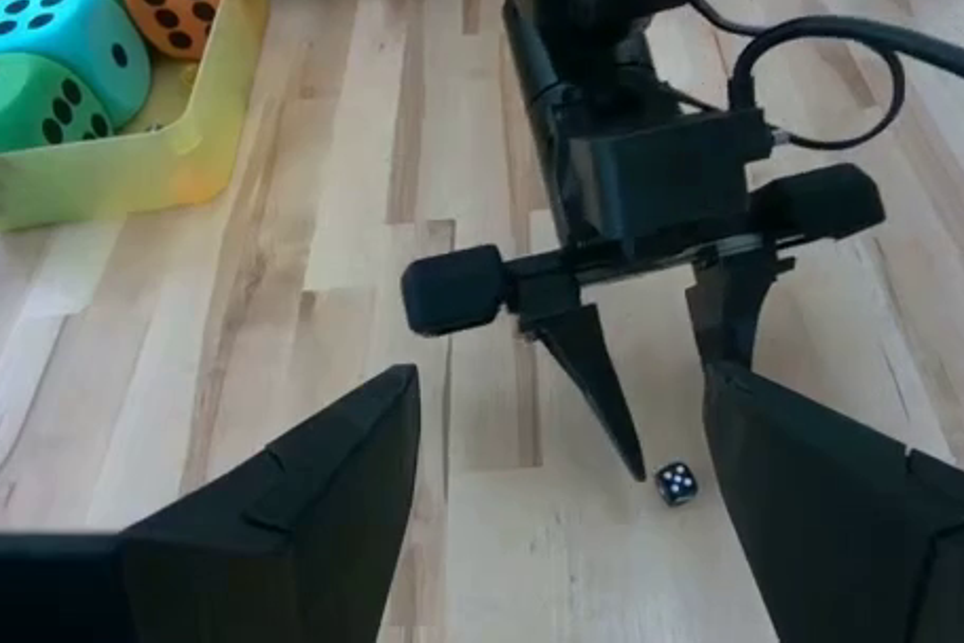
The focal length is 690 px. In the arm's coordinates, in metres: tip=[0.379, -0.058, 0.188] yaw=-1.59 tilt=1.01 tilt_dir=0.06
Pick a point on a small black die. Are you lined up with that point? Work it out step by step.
Small black die: at (675, 476)
Where the gripper would land if lowered straight down: (592, 630)
Error right in the image ~ 0.040 m
Error up in the image ~ 0.058 m
Image right, in the arm's axes = (cos(yaw), sin(yaw)) = (cos(-1.59), sin(-1.59)) = (-0.019, -1.000)
Image up, in the arm's axes = (-sin(yaw), cos(yaw)) = (1.000, -0.019)
Move = error right * image right + error up * image up = 0.040 * (-0.019, -1.000) + 0.058 * (1.000, -0.019) = (0.057, -0.041) m
Goal = tip + move = (0.379, -0.058) + (0.057, -0.041) = (0.436, -0.099) m
Length of the move = sqrt(0.057**2 + (-0.041)**2) = 0.070 m
Lined up (within 0.02 m)? 0.070 >= 0.02, so no
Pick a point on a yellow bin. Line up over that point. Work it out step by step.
Yellow bin: at (140, 170)
Where the gripper would land if lowered straight down: (592, 630)
Error right in the image ~ -0.251 m
Error up in the image ~ 0.244 m
Image right, in the arm's axes = (cos(yaw), sin(yaw)) = (cos(-1.59), sin(-1.59)) = (-0.019, -1.000)
Image up, in the arm's axes = (-sin(yaw), cos(yaw)) = (1.000, -0.019)
Move = error right * image right + error up * image up = -0.251 * (-0.019, -1.000) + 0.244 * (1.000, -0.019) = (0.249, 0.246) m
Goal = tip + move = (0.379, -0.058) + (0.249, 0.246) = (0.628, 0.188) m
Length of the move = sqrt(0.249**2 + 0.246**2) = 0.350 m
Lined up before moving (within 0.02 m)? 0.350 >= 0.02, so no
